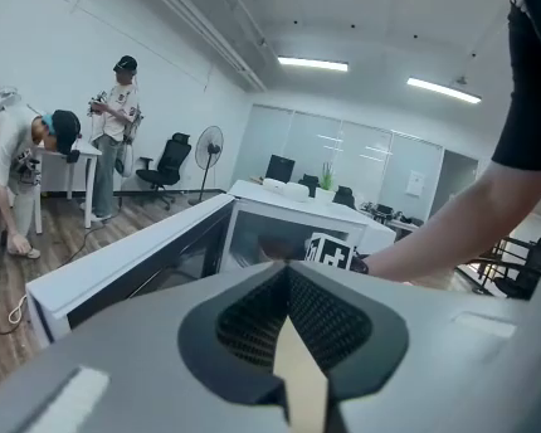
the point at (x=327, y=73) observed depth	11.7 feet
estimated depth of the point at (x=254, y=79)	11.9 feet
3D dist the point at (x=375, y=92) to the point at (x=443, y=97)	5.6 feet
